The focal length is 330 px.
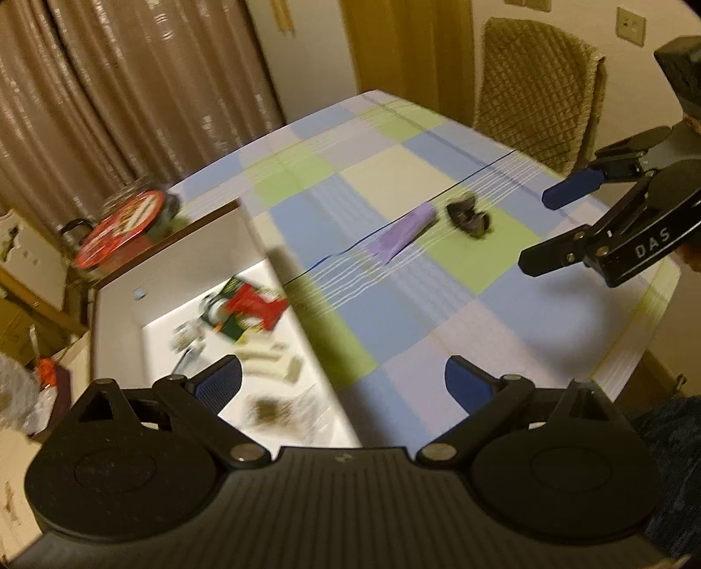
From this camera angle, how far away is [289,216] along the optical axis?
0.53m

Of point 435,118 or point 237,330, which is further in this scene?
point 435,118

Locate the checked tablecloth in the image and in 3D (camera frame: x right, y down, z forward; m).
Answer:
(438, 307), at (0.111, 0.033, 0.371)

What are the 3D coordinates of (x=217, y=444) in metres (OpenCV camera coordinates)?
(-0.027, 0.035, 0.060)

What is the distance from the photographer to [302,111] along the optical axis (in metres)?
1.30

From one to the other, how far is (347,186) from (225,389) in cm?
48.2

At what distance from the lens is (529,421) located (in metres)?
0.07

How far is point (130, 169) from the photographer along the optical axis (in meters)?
1.27

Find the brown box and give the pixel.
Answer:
(309,350)

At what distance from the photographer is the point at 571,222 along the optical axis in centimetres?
40.5

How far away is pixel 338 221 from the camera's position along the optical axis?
495 mm

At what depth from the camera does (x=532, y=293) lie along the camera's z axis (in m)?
0.35

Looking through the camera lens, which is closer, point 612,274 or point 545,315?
point 612,274

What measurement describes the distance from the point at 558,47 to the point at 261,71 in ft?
4.18

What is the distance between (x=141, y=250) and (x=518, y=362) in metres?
0.57

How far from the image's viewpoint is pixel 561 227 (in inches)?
15.87

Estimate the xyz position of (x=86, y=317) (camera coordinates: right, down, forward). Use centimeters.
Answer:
(-98.9, 14.9, 96.1)

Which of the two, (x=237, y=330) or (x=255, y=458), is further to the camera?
(x=237, y=330)

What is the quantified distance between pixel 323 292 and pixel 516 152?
453 mm

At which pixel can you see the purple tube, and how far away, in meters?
(403, 233), 0.433 meters
